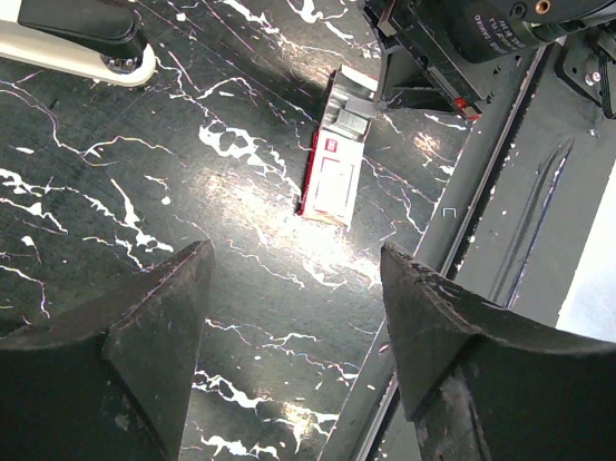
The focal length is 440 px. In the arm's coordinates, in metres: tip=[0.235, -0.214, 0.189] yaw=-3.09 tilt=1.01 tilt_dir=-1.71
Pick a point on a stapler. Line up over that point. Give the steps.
Stapler: pixel (42, 26)
Spot straight below the gripper: (224, 251)
Error right in the image ≈ -0.115 m
Error up in the image ≈ 0.125 m
Image right, in the arm's axes = (cos(yaw), sin(yaw)) = (cos(-3.09), sin(-3.09)) = (-0.999, -0.052)
Image up, in the arm's axes = (-sin(yaw), cos(yaw)) = (0.052, -0.999)
Move = error right * image right + error up * image up = -0.115 * (-0.999, -0.052) + 0.125 * (0.052, -0.999) = (0.121, -0.119) m
Goal = tip + move = (0.235, -0.214) + (0.121, -0.119) = (0.356, -0.333) m
Length of the move = sqrt(0.121^2 + (-0.119)^2) = 0.170 m
Lined up to begin with (within 0.02 m)? 0.170 >= 0.02, so no
